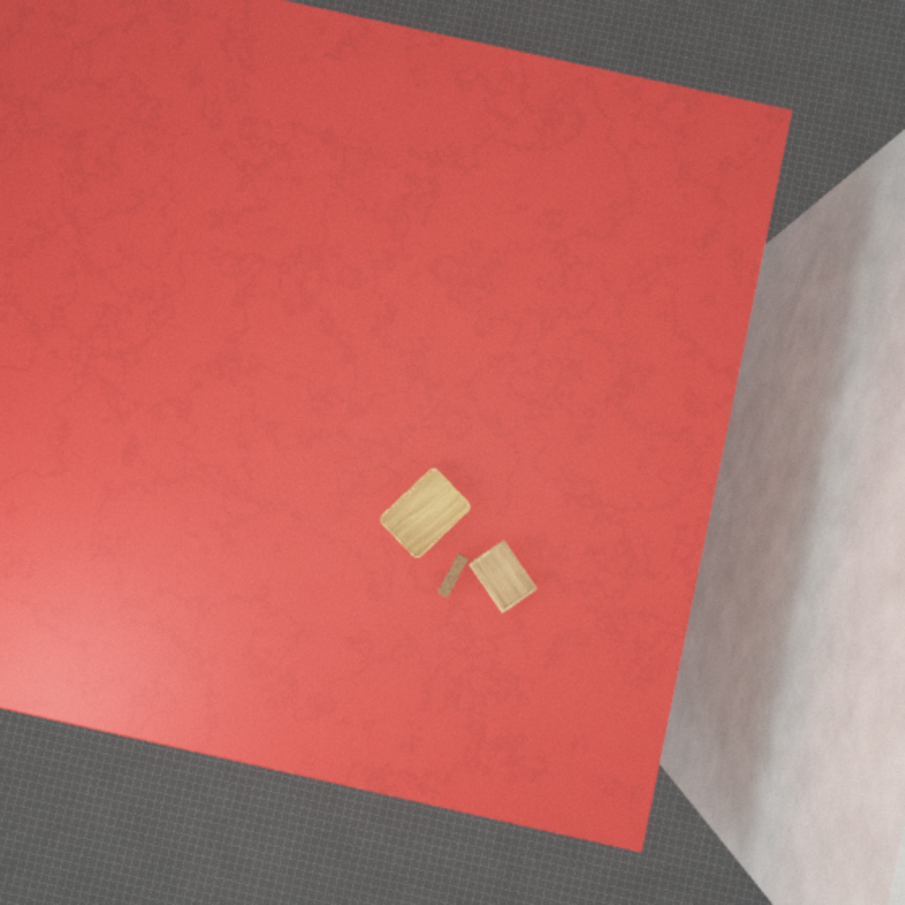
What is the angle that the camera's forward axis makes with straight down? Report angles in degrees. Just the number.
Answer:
3
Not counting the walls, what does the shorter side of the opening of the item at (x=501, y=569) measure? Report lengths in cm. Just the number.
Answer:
4.8
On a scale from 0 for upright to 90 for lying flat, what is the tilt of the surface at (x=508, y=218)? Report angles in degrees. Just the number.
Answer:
90
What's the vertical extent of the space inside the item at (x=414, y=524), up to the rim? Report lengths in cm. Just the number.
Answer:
1.8
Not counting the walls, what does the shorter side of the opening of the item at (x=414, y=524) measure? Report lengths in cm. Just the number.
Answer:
6.8
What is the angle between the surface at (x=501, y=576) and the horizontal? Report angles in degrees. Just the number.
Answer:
0
